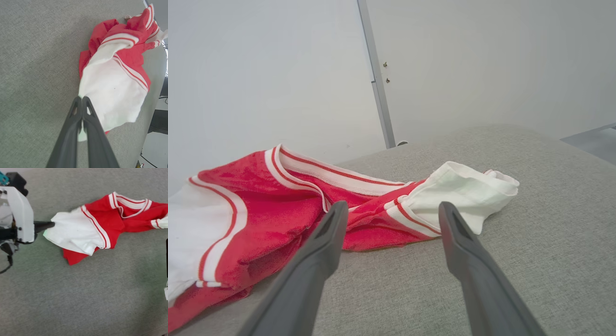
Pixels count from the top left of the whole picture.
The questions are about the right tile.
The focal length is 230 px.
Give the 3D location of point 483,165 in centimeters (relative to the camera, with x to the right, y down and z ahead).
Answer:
(12.4, -0.3, 31.2)

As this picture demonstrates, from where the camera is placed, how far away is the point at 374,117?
0.610 meters

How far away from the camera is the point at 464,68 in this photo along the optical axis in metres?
0.648

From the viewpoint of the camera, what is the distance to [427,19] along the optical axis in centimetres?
57.6

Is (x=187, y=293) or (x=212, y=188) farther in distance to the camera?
(x=212, y=188)

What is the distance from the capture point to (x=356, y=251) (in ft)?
0.711

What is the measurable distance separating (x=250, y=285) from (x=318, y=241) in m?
0.166

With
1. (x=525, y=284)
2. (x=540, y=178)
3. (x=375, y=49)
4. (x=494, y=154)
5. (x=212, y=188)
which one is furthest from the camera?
(x=375, y=49)

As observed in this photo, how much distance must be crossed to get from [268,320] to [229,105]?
1.960ft

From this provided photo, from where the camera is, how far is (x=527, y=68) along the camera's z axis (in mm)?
687

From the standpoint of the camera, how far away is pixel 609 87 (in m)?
0.784

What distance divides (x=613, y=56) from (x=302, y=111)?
973mm

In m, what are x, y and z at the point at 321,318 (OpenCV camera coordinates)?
(-0.055, 0.117, 0.168)

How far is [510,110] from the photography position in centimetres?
73.2

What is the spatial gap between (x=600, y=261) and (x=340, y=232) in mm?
206

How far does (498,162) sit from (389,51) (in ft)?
1.376

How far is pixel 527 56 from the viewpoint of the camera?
0.674 metres

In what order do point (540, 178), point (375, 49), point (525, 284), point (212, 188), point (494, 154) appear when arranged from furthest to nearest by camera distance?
point (375, 49) > point (494, 154) > point (540, 178) > point (212, 188) > point (525, 284)

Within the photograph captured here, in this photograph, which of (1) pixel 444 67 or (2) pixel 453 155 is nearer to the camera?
(2) pixel 453 155

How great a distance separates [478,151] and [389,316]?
0.882 feet

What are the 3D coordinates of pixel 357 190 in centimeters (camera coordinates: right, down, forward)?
(-3.6, 2.4, 24.2)

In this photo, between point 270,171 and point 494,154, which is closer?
point 270,171

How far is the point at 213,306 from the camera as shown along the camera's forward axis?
0.188 meters
